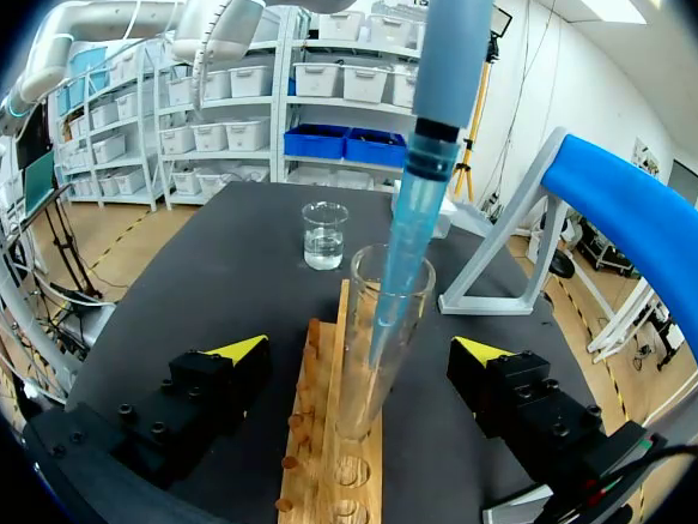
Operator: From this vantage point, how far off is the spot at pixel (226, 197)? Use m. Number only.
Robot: 0.546
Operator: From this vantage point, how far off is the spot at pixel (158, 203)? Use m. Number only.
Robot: 2.052
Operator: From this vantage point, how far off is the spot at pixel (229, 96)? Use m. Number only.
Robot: 1.506
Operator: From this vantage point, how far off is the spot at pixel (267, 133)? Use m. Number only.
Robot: 1.751
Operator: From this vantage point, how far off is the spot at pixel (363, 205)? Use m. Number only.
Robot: 0.562
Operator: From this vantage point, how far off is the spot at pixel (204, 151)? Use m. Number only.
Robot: 1.655
